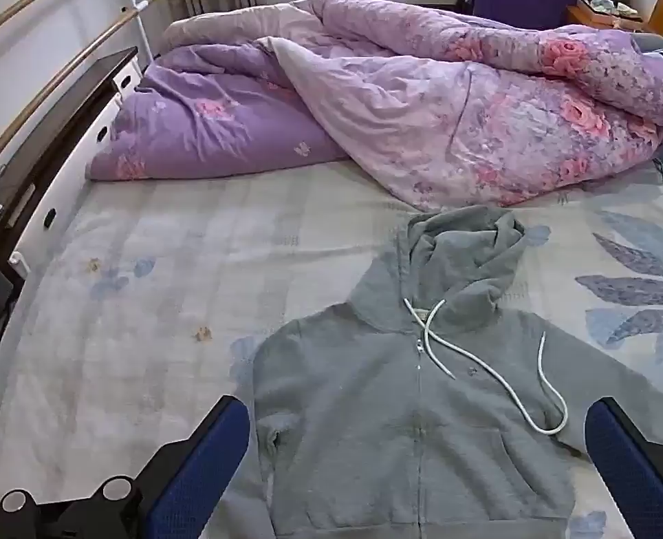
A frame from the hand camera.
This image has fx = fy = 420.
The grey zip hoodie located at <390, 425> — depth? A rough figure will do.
about 59 centimeters
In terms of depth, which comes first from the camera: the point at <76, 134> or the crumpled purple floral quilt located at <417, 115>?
the crumpled purple floral quilt located at <417, 115>
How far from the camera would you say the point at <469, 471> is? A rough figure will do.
about 53 centimeters
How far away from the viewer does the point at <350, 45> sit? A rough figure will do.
about 127 centimeters
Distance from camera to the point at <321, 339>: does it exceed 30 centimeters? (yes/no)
yes
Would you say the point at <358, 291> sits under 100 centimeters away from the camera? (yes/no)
yes
